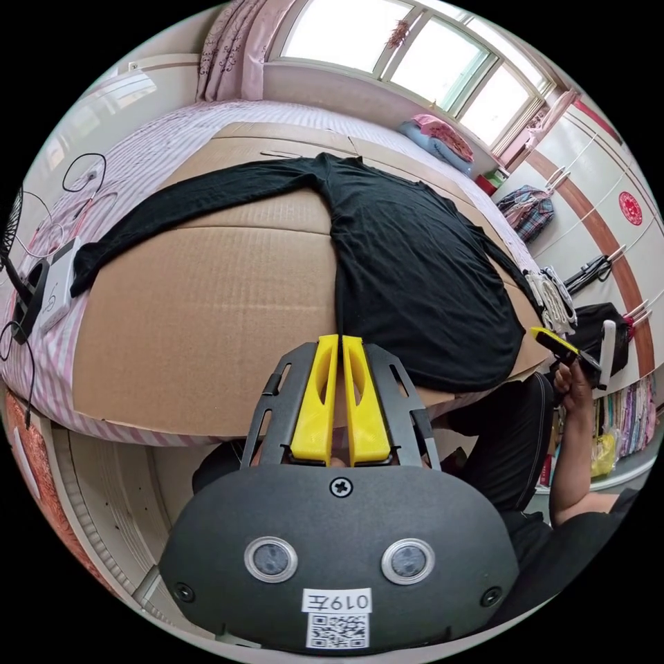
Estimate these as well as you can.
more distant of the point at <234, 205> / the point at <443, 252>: the point at <443, 252>
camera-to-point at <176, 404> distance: 173 mm
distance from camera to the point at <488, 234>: 702 mm
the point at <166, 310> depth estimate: 204 mm
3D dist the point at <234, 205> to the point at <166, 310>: 245 mm
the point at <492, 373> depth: 342 mm
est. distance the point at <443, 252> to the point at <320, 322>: 407 mm
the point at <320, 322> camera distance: 266 mm
